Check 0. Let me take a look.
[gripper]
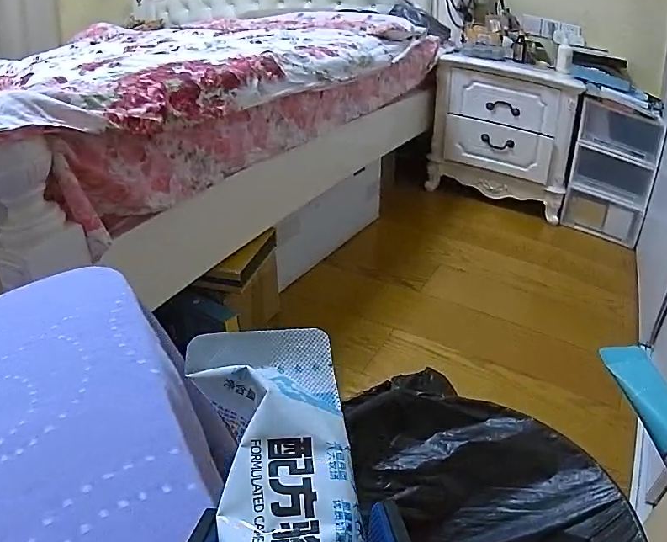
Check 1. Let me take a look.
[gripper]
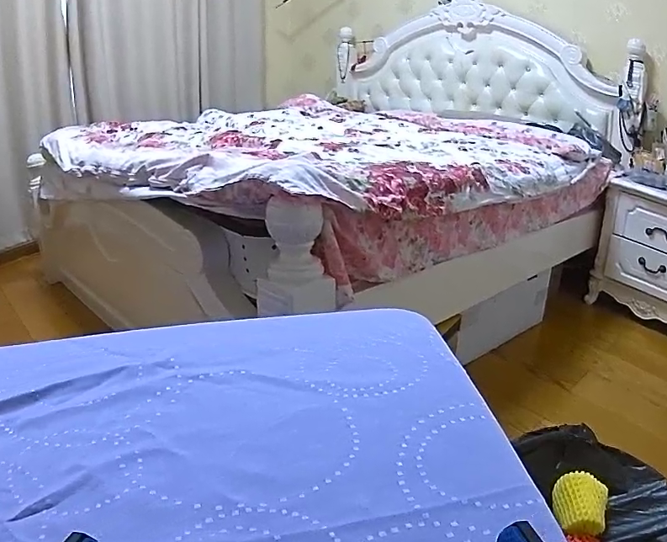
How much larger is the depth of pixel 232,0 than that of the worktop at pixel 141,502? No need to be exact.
About 113 inches further away.
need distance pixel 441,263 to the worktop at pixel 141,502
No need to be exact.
roughly 39 inches
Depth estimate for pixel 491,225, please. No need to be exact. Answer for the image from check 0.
Somewhere near 70 inches.
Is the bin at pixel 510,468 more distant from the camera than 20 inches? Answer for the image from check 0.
no
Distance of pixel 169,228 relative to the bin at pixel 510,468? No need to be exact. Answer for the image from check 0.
That's roughly 27 inches.
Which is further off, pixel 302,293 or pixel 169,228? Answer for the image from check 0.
I think pixel 302,293.
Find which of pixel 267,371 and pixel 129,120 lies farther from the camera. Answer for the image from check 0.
Looks like pixel 129,120.
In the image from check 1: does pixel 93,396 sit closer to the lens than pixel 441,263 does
yes
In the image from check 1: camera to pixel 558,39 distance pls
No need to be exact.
Estimated at 87 inches.
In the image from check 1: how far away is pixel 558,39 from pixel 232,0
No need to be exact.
Close to 82 inches.
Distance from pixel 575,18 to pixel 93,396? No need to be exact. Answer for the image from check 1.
~105 inches
